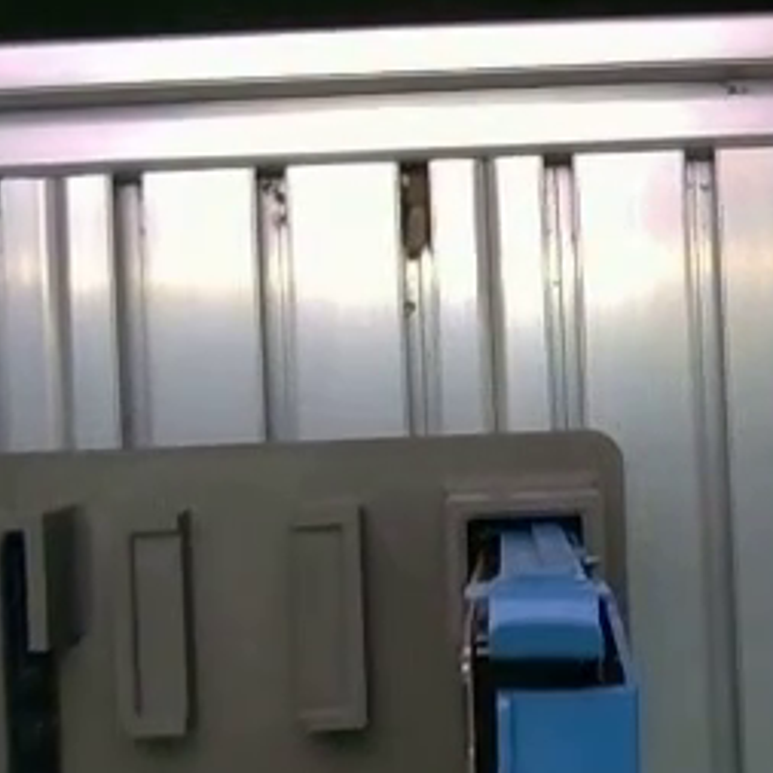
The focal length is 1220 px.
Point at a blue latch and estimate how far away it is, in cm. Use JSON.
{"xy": [557, 643], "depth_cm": 17.5}
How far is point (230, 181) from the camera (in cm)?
33.8
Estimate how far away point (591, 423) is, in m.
0.339
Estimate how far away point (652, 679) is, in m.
0.338
